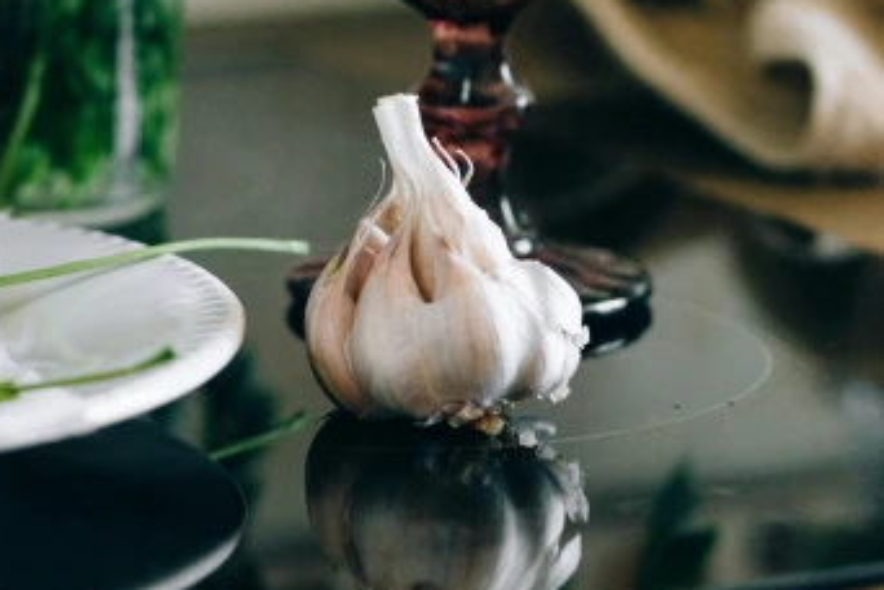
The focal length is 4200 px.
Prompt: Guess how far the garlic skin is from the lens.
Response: Maybe 35.4 inches.

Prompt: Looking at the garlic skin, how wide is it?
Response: 2.1 inches or so.

